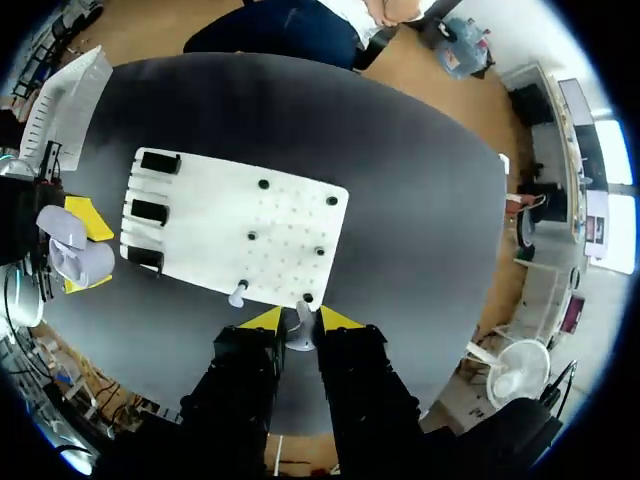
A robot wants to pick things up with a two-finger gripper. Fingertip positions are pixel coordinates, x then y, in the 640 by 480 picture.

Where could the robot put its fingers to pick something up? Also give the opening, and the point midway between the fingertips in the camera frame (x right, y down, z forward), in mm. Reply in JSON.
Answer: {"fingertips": [[153, 227], [159, 194]], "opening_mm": 43, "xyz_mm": [-191, -28, 215]}

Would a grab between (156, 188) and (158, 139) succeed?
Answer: Yes

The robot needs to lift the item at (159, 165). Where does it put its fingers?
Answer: [[161, 181], [170, 148]]

